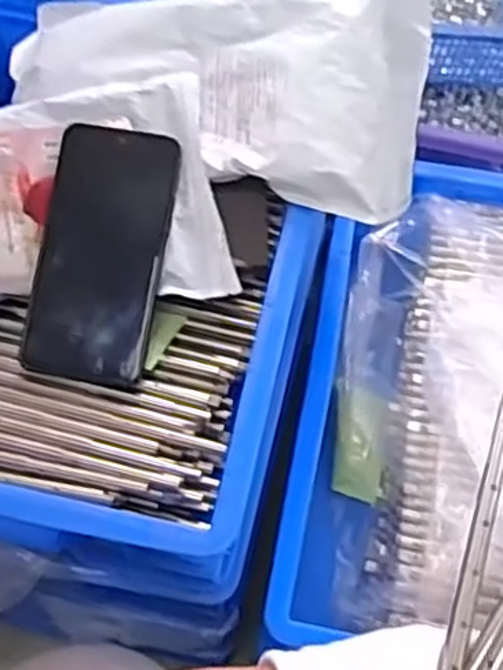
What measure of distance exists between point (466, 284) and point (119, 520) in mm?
345

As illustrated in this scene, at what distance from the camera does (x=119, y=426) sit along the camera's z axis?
501 mm

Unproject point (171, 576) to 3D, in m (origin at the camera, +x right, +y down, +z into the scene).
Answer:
(-0.050, 0.151, 0.516)

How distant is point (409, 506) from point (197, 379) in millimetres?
175

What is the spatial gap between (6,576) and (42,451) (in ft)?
0.308

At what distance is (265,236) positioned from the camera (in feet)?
1.810

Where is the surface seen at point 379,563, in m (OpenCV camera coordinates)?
(0.094, 0.168, 0.605)

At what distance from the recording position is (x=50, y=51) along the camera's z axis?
567 millimetres

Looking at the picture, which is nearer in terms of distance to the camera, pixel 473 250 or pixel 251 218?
pixel 251 218

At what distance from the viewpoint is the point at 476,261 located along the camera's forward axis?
65.6 cm

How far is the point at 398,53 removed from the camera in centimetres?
55.6

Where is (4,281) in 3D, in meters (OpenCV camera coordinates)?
(-0.157, -0.034, 0.528)

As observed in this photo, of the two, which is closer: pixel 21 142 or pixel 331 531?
pixel 21 142

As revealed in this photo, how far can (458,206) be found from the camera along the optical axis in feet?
2.270

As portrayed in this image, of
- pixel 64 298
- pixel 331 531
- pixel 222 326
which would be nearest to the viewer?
pixel 64 298

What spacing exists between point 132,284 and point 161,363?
53 mm

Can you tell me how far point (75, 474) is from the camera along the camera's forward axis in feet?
1.581

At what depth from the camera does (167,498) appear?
486 millimetres

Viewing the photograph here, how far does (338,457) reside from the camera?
65.7cm

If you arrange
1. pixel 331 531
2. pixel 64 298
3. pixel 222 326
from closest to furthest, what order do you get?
pixel 64 298, pixel 222 326, pixel 331 531

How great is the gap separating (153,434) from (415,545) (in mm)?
191

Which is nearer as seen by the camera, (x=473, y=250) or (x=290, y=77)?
(x=290, y=77)

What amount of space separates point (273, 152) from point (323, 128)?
0.037 meters
